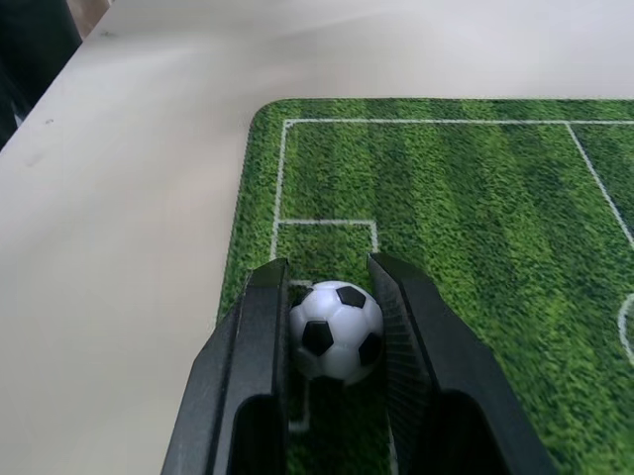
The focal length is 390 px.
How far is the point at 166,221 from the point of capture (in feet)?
0.410

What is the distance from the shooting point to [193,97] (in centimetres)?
16.2

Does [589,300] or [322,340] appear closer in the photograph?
[322,340]

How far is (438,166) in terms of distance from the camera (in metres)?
0.134

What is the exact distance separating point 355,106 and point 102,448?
0.135 meters

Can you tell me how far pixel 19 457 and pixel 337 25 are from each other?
20.3 centimetres

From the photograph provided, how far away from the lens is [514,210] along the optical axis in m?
0.122

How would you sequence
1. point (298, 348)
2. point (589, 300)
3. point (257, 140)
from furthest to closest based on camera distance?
point (257, 140), point (589, 300), point (298, 348)

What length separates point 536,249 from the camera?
0.114 metres

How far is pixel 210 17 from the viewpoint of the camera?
0.661 ft

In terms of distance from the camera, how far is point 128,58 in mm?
182

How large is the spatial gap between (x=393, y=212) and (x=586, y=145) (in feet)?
0.255

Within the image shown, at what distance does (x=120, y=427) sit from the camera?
9.1 centimetres

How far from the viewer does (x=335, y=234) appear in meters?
0.119

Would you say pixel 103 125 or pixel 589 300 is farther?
pixel 103 125

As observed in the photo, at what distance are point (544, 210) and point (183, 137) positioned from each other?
0.419 feet

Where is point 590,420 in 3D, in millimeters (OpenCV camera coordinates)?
(63, 42, 88)

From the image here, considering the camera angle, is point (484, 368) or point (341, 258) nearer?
point (484, 368)

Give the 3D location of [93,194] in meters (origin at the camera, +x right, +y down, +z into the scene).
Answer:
(-0.075, -0.015, 0.133)

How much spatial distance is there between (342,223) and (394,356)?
52mm

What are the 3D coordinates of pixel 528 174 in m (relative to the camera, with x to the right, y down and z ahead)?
(0.073, -0.021, 0.131)

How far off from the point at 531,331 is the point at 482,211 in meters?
0.039

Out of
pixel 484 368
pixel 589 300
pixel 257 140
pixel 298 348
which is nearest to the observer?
pixel 484 368
